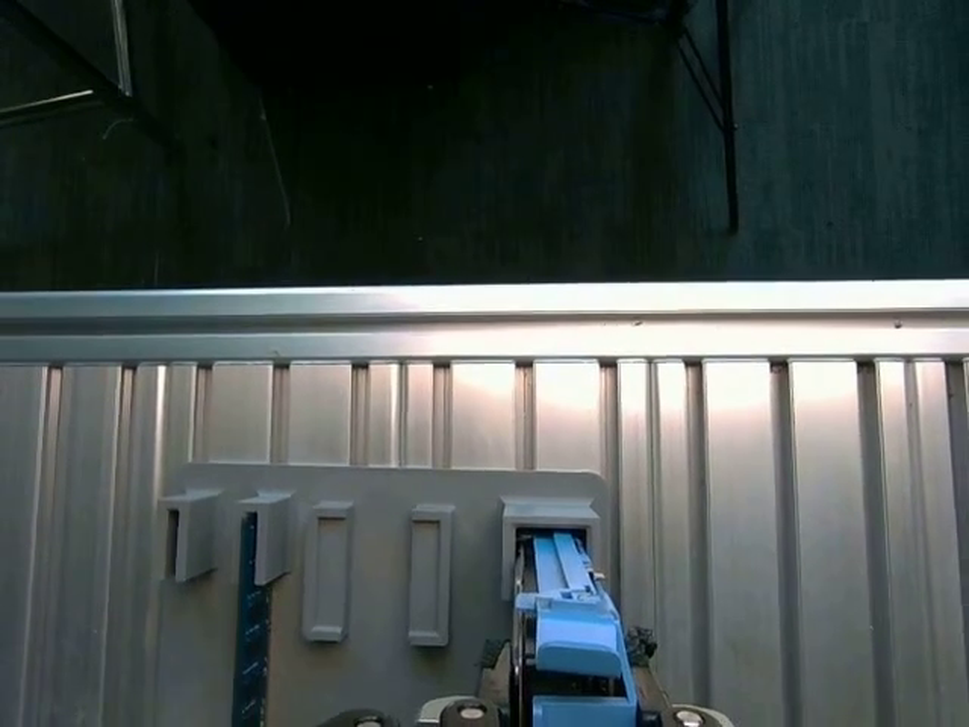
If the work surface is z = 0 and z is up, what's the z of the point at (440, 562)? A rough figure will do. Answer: 16 millimeters
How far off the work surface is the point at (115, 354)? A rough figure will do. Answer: 0 millimeters
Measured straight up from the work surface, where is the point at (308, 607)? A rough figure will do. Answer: 17 millimeters
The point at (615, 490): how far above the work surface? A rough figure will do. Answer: 0 millimeters
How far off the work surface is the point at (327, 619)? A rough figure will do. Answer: 17 millimeters
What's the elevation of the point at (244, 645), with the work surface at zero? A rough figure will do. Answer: 29 millimeters
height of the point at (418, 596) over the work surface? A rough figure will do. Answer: 16 millimeters
